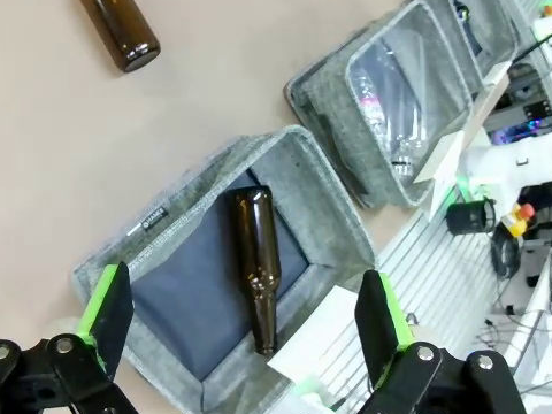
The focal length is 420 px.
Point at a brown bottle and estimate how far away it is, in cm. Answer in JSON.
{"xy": [254, 263], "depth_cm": 46.6}
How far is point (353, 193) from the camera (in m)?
0.591
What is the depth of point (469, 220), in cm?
86.4
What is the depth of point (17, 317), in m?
0.391
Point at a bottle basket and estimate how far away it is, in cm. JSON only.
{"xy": [138, 258], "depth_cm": 34.9}
